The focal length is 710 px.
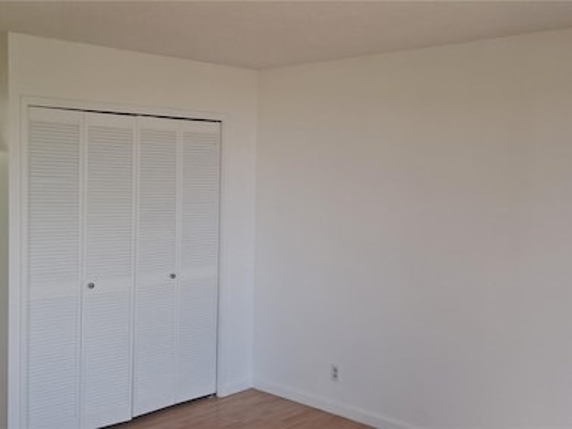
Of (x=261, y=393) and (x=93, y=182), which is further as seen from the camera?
(x=261, y=393)

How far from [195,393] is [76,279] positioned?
1.28 m

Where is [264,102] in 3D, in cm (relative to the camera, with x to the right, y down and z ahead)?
(-15, -78, 495)

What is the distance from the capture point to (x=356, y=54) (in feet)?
14.1

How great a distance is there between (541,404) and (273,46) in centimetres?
239

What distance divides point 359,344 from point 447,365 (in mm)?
612

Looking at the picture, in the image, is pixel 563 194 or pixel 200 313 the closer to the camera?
pixel 563 194

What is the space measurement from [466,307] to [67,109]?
2.48 m

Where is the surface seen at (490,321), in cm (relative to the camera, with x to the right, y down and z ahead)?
(111, 58, 389)

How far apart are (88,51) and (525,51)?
2360 millimetres

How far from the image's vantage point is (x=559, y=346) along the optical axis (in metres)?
3.65

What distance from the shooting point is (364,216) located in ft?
14.5

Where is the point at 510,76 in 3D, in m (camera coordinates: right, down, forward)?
(1.17, -0.72, 3.76)

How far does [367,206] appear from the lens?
439cm

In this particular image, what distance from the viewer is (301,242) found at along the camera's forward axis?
4766mm

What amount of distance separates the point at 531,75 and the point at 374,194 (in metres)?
1.14

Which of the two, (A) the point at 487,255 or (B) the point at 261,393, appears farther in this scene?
(B) the point at 261,393

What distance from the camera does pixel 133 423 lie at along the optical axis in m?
4.38

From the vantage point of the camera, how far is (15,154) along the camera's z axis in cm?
371

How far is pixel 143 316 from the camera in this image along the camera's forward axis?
4421 millimetres

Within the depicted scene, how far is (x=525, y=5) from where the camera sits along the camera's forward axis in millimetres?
3059
